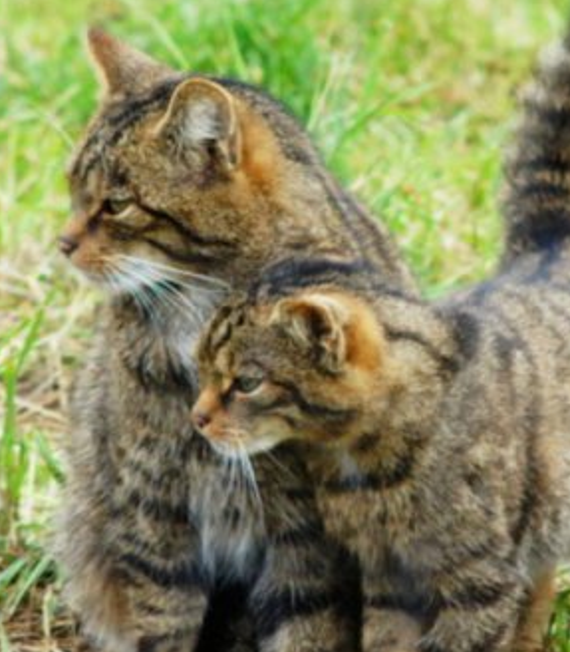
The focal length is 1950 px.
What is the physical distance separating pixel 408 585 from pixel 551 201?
1.28 metres

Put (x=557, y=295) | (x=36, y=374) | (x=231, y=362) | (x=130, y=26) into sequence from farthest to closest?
(x=130, y=26) → (x=36, y=374) → (x=557, y=295) → (x=231, y=362)

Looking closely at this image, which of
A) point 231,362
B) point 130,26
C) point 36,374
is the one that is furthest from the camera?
point 130,26

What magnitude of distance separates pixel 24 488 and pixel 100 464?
2.16 feet

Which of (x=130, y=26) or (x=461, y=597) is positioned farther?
(x=130, y=26)

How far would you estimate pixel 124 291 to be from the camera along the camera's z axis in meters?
4.03

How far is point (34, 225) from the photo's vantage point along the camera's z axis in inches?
223

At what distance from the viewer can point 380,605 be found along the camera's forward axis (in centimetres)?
396

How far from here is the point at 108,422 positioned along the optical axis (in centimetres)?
422

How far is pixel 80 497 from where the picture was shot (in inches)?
171

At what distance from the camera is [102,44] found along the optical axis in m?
4.31

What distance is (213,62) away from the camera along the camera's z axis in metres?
6.06

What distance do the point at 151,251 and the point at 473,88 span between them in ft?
9.79

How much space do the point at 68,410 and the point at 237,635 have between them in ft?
2.36

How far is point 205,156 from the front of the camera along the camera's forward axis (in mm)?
3906

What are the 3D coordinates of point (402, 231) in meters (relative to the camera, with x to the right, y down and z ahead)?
(0.33, -0.27, 5.59)

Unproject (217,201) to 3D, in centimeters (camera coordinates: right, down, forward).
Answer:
(-13, -25, 390)

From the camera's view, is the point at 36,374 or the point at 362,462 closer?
the point at 362,462

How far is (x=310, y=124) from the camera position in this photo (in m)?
5.63

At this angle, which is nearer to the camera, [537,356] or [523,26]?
[537,356]

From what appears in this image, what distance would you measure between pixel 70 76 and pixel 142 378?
2.46 metres

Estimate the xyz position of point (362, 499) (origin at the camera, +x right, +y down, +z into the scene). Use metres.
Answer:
(0.15, 0.34, 3.84)

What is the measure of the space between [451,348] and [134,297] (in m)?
0.68
